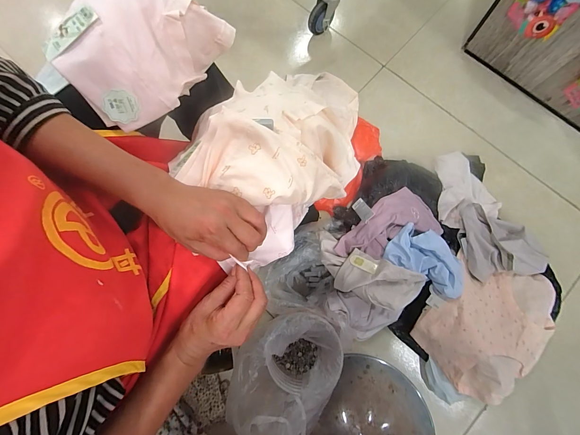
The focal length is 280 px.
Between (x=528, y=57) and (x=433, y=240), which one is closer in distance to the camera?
(x=433, y=240)

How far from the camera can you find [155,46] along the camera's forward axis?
1.344 ft

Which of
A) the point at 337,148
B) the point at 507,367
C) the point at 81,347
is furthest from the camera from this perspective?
the point at 507,367

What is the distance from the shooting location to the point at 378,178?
76.3cm

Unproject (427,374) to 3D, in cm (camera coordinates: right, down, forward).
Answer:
(35.1, 40.0, 70.9)

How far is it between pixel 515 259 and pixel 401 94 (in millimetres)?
577

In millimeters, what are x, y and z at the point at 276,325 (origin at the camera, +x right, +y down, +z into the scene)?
(-30, 229, 591)

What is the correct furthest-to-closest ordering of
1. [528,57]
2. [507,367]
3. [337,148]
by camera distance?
[528,57]
[507,367]
[337,148]

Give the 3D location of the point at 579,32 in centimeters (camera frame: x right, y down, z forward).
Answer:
(72.2, -46.1, 69.6)

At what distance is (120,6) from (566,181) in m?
1.150

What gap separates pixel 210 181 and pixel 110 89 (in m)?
0.229

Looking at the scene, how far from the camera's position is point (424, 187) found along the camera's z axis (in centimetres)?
78.9

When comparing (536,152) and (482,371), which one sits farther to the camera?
(536,152)

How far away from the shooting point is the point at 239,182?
0.336m

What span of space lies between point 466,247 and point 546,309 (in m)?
0.206

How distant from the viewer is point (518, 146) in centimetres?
85.5

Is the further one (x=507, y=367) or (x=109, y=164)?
(x=507, y=367)

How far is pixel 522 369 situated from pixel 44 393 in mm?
856

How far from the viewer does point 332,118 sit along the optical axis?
41.2 cm

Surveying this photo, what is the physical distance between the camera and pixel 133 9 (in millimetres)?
396

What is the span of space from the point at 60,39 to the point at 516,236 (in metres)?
0.996

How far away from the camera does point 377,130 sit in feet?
2.832

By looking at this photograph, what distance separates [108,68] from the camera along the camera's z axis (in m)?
0.397
